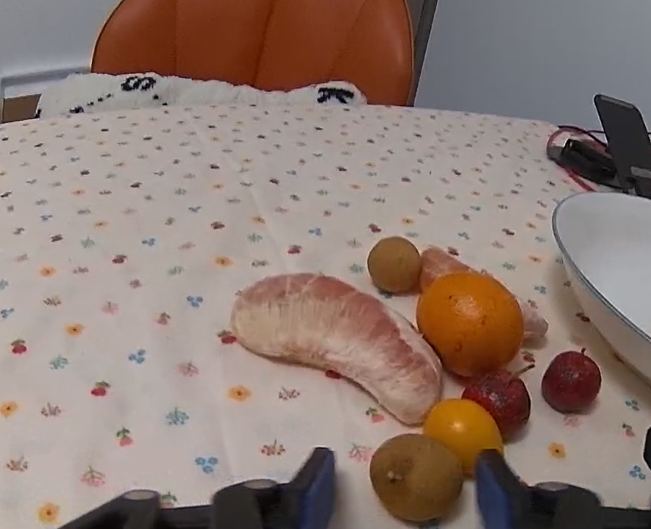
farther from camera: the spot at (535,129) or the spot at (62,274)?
The spot at (535,129)
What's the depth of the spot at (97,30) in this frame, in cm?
143 centimeters
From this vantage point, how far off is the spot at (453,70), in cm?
163 centimeters
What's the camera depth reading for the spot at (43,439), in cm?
16 centimeters
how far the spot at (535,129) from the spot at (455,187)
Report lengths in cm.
25 centimeters
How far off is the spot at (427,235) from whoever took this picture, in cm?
31 centimeters
